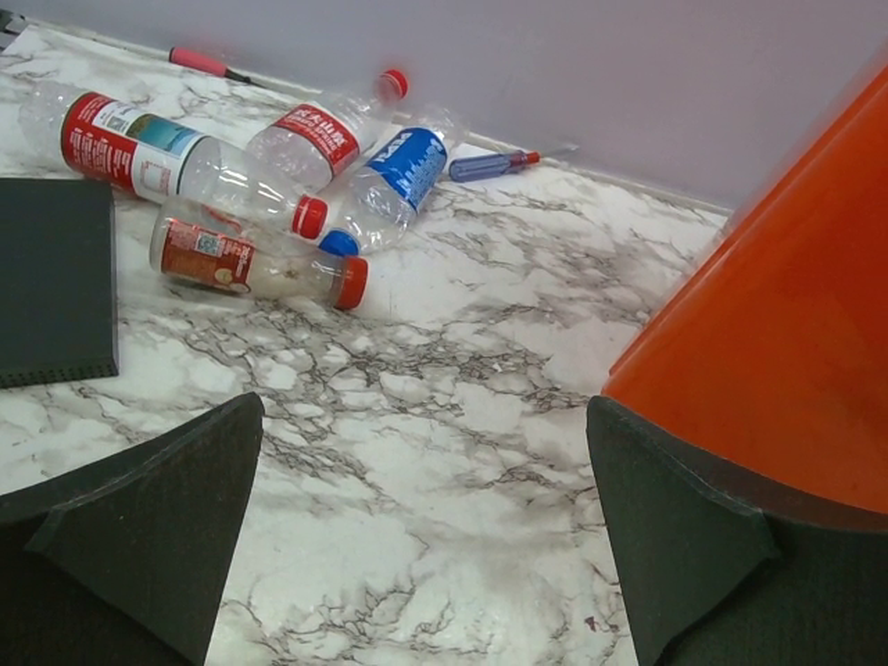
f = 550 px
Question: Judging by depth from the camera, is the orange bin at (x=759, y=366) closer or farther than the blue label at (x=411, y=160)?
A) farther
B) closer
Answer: B

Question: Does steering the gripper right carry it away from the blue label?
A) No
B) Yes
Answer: B

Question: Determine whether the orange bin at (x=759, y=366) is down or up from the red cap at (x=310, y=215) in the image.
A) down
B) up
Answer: A

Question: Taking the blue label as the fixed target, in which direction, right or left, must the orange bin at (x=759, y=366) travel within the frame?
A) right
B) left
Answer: B

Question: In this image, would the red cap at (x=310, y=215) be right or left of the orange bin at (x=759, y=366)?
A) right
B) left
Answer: B

